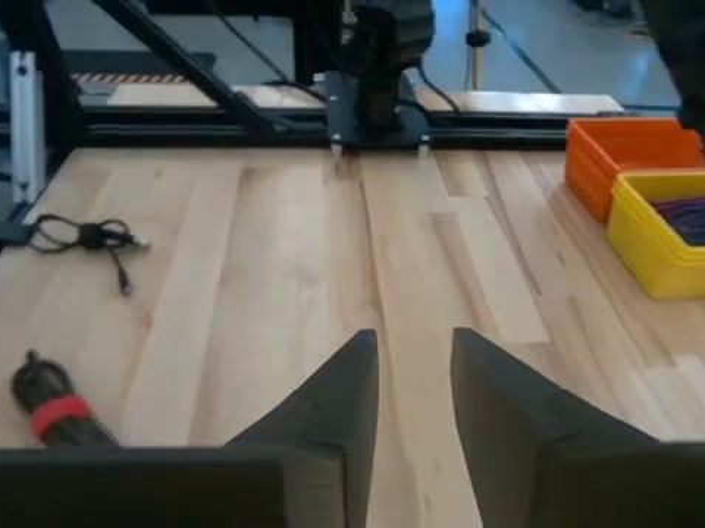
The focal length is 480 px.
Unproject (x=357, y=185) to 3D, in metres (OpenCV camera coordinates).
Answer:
(0.006, -0.088, 0.535)

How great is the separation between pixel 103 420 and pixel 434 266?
0.288 meters

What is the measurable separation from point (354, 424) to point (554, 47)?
411.4 cm

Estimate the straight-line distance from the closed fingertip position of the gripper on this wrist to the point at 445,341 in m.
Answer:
0.278

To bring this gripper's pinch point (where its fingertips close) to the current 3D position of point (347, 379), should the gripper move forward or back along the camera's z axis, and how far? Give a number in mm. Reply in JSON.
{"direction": "back", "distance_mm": 32}

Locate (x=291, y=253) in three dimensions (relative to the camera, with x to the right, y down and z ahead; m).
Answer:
(-0.056, -0.010, 0.447)

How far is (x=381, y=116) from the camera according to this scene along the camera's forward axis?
57.5cm

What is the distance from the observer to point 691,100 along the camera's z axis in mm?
334

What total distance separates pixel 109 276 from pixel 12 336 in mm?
82

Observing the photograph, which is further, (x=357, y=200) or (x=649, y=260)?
(x=357, y=200)

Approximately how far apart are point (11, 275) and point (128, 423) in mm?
196

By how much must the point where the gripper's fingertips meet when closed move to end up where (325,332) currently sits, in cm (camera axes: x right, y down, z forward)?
(-3.6, 3.5, 27.1)

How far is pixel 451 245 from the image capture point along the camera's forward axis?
463 millimetres

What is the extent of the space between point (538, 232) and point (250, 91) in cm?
45.5

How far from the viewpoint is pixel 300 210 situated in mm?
496

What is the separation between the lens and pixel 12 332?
37.0 cm

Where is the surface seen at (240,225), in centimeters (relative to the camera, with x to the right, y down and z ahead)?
(-11.0, -3.8, 47.4)

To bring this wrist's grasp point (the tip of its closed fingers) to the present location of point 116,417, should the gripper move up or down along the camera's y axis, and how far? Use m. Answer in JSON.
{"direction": "down", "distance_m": 0.083}

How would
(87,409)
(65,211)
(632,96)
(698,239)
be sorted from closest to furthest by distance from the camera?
(87,409) < (698,239) < (65,211) < (632,96)

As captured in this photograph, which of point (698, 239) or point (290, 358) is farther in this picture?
point (698, 239)

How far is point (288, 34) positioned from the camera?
3.421 ft

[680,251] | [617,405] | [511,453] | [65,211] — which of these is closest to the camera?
[511,453]

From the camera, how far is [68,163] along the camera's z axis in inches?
21.39

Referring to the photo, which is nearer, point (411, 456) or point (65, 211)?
point (411, 456)

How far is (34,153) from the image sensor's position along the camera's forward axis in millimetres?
496

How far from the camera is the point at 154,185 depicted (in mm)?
519

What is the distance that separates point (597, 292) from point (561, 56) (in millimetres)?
3579
